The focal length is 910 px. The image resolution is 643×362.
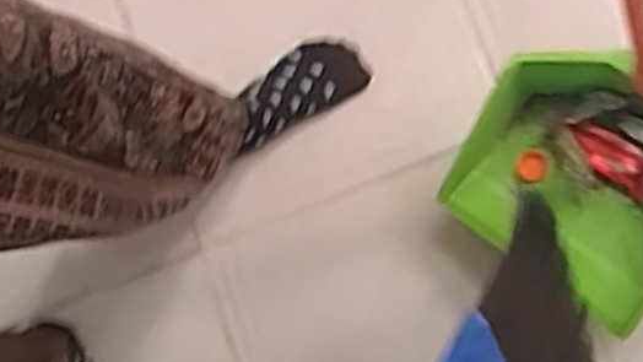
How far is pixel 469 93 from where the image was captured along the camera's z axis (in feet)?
3.524

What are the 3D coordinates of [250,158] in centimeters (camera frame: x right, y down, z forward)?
(-8.5, -2.7, 111.2)

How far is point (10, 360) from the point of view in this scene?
883 millimetres

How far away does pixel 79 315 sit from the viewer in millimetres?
1094

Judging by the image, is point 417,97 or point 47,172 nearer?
point 47,172

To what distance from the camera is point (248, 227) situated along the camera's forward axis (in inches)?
43.31

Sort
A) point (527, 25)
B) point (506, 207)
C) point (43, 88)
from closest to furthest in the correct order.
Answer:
point (43, 88)
point (506, 207)
point (527, 25)

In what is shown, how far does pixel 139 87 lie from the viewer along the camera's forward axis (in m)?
0.809

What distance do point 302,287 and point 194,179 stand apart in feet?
0.619

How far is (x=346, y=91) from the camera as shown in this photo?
43.24 inches

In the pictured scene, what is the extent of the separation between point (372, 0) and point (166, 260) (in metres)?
0.404

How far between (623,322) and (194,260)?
1.630 ft

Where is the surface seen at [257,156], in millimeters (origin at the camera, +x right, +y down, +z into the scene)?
(-77, -29, 1109)

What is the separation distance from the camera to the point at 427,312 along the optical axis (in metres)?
1.034

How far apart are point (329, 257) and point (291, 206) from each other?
0.077 meters

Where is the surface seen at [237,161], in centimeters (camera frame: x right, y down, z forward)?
(-10.1, -2.4, 111.0)

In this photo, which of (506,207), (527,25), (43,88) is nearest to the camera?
(43,88)

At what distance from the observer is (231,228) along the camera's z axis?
1.102m

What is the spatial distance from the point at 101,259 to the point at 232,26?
1.075 ft

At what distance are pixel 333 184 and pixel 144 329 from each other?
27.9 centimetres

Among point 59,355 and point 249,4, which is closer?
point 59,355

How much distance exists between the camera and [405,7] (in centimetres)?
112.3

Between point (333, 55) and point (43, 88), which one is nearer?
point (43, 88)
